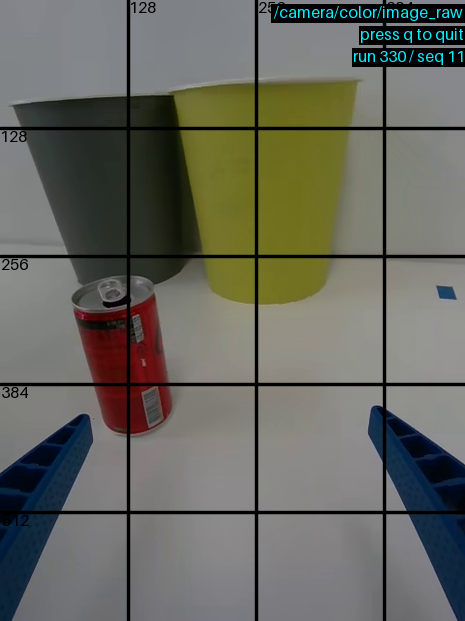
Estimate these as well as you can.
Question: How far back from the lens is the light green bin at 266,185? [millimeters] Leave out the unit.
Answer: 376

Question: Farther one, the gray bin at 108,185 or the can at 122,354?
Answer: gray bin

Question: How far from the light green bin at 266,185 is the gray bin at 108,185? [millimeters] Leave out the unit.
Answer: 187

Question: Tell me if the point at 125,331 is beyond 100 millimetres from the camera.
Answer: yes

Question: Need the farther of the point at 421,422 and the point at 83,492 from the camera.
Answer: point at 421,422

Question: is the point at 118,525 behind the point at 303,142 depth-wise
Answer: no

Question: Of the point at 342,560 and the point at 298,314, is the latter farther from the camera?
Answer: yes

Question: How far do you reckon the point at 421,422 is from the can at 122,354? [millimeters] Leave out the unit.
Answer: 212

